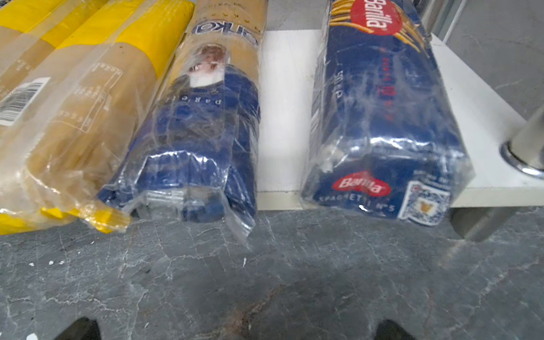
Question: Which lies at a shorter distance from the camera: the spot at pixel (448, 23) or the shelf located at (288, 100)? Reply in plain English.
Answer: The nearer to the camera, of the spot at pixel (448, 23) and the shelf located at (288, 100), is the shelf located at (288, 100).

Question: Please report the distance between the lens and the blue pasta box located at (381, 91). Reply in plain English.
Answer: The distance between the lens and the blue pasta box located at (381, 91) is 14.0 centimeters.

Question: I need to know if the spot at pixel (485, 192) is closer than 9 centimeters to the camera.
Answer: no

